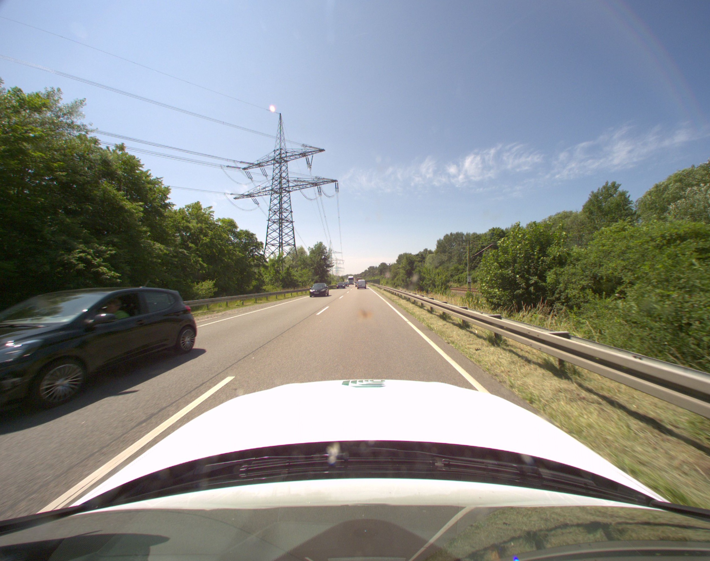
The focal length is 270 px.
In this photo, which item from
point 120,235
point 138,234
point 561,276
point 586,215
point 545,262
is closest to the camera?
point 561,276

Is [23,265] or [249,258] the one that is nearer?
[23,265]

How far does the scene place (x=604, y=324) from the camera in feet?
16.5

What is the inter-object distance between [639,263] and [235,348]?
9.94 metres

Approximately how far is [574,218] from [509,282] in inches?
2324

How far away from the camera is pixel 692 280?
4804 millimetres

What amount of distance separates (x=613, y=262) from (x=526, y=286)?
11.1ft

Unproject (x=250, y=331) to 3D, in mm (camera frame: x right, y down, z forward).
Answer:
(-3345, 1596, 8124)

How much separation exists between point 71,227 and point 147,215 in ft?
19.7

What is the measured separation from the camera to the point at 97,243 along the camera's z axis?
42.9 ft

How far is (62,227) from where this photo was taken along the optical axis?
12171 millimetres

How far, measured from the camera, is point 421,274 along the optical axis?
133ft

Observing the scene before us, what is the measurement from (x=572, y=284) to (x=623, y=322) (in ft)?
17.1

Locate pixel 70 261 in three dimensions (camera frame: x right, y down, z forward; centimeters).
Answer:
(-1195, -70, 1098)

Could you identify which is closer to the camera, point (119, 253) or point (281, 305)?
point (119, 253)

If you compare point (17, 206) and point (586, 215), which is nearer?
point (17, 206)

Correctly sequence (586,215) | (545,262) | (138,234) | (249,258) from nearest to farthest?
1. (545,262)
2. (138,234)
3. (249,258)
4. (586,215)

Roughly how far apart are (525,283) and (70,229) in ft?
67.9

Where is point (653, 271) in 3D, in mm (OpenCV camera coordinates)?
(6297, -147, 5702)

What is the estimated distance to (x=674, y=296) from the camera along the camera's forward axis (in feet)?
16.2

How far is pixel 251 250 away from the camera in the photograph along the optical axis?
3496cm

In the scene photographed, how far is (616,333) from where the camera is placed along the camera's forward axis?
4.57 m

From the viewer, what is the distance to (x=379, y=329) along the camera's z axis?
8.15 meters
